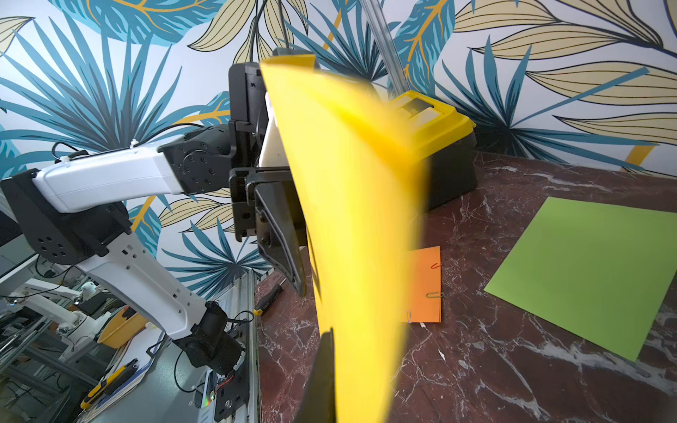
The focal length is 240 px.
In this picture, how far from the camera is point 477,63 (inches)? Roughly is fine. 21 inches.
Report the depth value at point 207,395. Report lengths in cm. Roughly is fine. 50 centimetres.
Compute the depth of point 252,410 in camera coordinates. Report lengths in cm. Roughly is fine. 42 centimetres.
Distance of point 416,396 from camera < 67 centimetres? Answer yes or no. Yes.
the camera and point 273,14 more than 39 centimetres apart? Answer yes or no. Yes.
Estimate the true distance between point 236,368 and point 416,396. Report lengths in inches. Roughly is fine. 15 inches.
